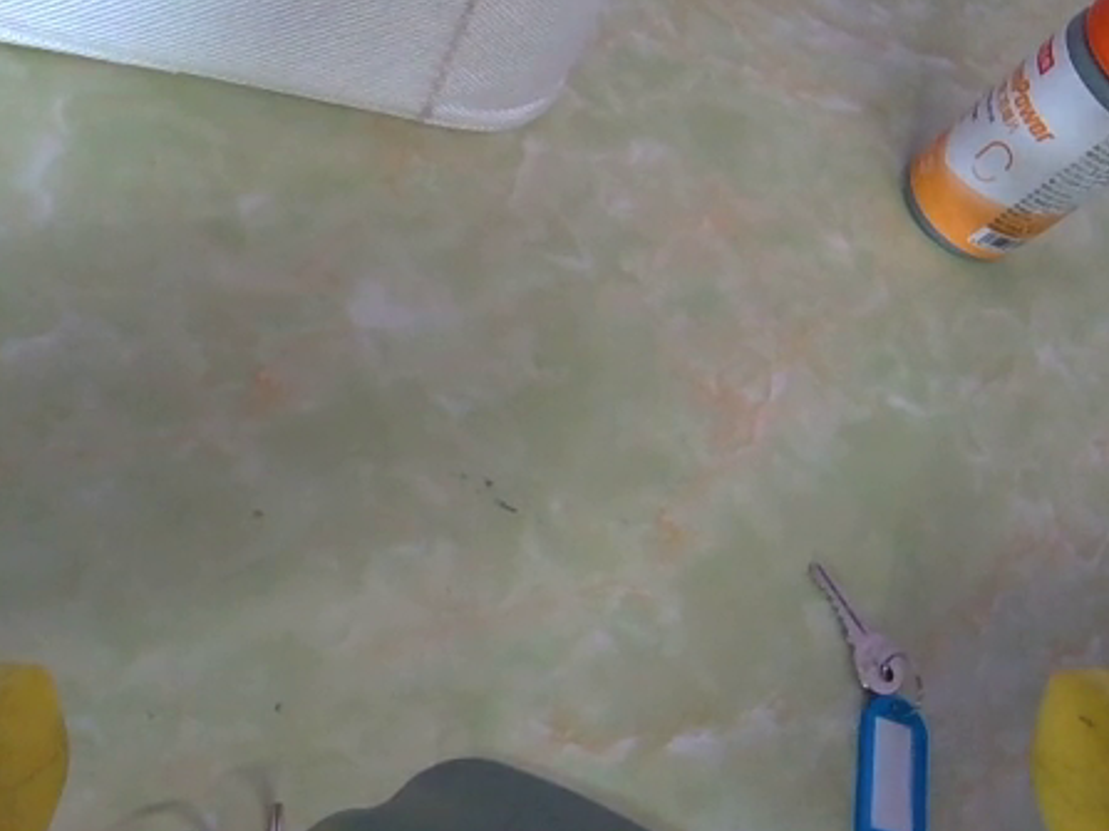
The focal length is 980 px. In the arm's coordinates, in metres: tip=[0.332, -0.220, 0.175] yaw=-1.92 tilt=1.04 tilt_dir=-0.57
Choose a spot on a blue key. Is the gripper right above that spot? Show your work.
Blue key: pixel (884, 750)
Where the gripper would land: (306, 778)
Error right in the image ≈ 0.162 m
Error up in the image ≈ 0.014 m
Image right, in the arm's axes = (cos(yaw), sin(yaw)) = (cos(-1.92), sin(-1.92)) = (-0.342, -0.940)
Image up, in the arm's axes = (-sin(yaw), cos(yaw)) = (0.940, -0.342)
Move = error right × image right + error up × image up = 0.162 × (-0.342, -0.940) + 0.014 × (0.940, -0.342) = (-0.042, -0.157) m
New position = tip + move = (0.332, -0.220) + (-0.042, -0.157) = (0.290, -0.377) m
Distance to move = √((-0.042)² + (-0.157)²) = 0.163 m
Lined up (within 0.02 m)? 0.163 ≥ 0.02, so no
